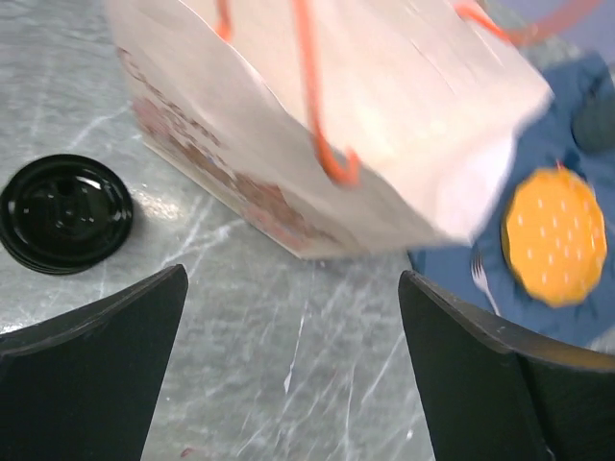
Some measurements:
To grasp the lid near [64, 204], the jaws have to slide left.
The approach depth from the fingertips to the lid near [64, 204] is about 13 cm.
